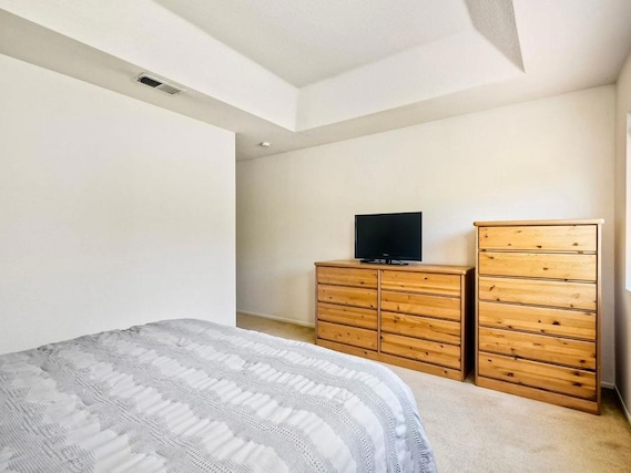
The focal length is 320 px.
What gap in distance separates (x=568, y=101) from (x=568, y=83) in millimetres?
230

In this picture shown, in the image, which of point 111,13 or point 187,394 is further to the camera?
point 111,13

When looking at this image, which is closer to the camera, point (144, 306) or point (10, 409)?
point (10, 409)

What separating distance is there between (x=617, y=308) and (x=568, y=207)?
88cm

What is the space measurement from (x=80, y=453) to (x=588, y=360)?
9.62 ft

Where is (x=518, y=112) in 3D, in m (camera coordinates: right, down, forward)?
(1.90, -1.16, 2.94)

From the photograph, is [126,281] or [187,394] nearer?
[187,394]

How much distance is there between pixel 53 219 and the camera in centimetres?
245

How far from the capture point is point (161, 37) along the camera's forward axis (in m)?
2.40

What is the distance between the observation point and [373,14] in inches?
93.3

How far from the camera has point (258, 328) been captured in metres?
4.39

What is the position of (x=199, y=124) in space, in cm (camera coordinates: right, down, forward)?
(-124, -120, 347)

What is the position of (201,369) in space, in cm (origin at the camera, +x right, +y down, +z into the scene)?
(-49, 58, 141)

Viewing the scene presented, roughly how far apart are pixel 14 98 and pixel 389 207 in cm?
335

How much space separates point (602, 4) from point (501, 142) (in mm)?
1398

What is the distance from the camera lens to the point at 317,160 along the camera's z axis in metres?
4.34

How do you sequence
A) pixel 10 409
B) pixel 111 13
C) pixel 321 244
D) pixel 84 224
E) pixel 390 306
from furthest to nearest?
pixel 321 244 > pixel 390 306 > pixel 84 224 > pixel 111 13 > pixel 10 409

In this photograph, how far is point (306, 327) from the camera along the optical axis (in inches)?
174

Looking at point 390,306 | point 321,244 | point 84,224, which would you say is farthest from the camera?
point 321,244

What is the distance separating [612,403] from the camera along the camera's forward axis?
234 centimetres

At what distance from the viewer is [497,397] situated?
246 cm

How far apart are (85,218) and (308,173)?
2623 millimetres

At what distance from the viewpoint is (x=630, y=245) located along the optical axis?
84.7 inches
